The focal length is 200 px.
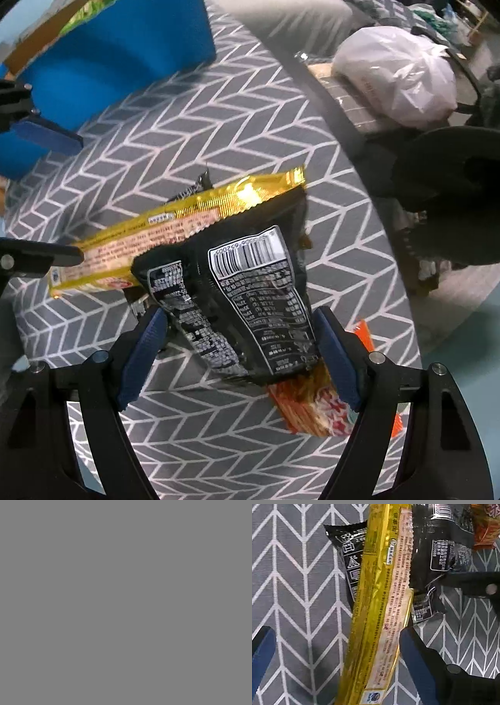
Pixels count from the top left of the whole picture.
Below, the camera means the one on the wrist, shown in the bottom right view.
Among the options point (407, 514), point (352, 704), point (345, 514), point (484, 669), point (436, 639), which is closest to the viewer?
point (407, 514)

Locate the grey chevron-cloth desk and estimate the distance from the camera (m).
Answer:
[261, 539], 0.147 m

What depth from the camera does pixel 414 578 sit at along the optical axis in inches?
5.25

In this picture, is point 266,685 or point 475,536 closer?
point 266,685

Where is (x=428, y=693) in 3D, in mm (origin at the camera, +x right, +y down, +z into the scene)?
(24, 38, 77)

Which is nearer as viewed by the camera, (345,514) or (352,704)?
(352,704)

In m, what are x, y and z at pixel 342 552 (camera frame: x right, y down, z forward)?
(-0.026, -0.041, 0.150)

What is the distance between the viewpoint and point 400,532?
0.125m

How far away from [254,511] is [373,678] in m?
0.180

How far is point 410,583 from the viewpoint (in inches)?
5.33

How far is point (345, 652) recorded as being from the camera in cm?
17.8

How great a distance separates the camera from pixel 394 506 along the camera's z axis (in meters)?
0.121

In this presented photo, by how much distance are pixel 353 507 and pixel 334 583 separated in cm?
7.6

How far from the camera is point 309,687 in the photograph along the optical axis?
16.9cm

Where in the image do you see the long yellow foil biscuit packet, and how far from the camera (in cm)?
(383, 584), 13.1 cm

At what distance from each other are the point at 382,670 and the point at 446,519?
0.117 metres

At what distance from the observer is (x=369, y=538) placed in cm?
13.5

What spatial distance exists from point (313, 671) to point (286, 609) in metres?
0.063

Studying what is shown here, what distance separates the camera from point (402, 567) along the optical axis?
0.428 feet
